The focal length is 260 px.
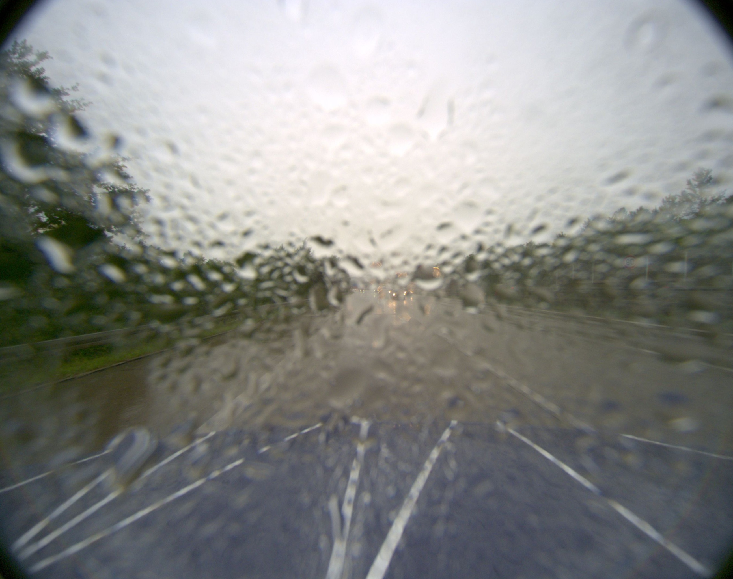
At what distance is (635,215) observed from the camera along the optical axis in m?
48.1

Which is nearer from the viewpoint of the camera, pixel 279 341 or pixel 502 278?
pixel 279 341

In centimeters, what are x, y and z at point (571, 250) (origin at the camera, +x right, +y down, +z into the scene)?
(3724, -760, 4712)

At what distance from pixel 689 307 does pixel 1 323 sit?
20715mm

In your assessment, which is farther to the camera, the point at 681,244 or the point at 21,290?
the point at 681,244

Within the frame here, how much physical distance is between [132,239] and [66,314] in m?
3.29

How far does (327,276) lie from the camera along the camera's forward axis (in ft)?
186

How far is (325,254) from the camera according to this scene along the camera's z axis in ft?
173

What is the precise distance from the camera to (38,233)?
9.00 m

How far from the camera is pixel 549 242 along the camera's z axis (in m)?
59.8

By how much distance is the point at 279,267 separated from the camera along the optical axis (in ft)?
101

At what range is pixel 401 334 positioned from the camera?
346 inches

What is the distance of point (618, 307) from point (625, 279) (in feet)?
117

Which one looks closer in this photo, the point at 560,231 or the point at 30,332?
the point at 30,332

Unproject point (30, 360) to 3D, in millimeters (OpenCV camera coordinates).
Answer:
(-6126, 1226, 4671)

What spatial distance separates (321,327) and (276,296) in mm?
18336

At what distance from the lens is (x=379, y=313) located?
16356 millimetres

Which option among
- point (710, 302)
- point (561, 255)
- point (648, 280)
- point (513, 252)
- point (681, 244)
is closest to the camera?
point (710, 302)

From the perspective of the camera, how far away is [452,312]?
1484cm

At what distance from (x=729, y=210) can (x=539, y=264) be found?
98.8ft

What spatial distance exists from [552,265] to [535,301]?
40.4 m

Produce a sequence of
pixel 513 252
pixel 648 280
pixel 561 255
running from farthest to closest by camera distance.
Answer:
pixel 513 252, pixel 561 255, pixel 648 280

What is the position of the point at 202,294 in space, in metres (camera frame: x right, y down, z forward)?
(-28.89, 0.43, 44.79)
